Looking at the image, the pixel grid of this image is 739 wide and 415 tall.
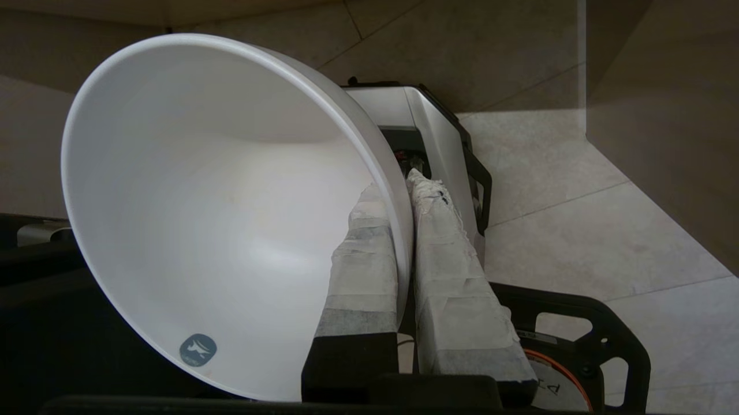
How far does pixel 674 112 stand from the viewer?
41.5 cm

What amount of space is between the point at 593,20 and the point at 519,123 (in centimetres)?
30.3

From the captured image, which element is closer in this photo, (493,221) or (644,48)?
(644,48)

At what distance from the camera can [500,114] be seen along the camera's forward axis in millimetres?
1003

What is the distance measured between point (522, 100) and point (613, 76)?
13.71 inches

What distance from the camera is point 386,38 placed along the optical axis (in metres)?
1.016

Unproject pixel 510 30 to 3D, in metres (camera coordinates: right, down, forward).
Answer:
(0.342, -0.443, 0.911)

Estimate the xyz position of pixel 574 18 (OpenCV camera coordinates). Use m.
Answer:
(0.474, -0.446, 0.858)

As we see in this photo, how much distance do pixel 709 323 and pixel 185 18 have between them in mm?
1656

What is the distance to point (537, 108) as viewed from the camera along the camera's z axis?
96.8 cm

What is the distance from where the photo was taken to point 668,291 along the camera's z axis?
1028 mm

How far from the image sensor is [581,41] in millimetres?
882

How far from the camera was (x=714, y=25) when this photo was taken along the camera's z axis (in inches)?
12.72

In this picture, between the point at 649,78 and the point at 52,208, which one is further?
the point at 52,208

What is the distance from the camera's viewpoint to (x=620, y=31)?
0.574 meters

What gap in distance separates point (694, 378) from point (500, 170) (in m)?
0.865
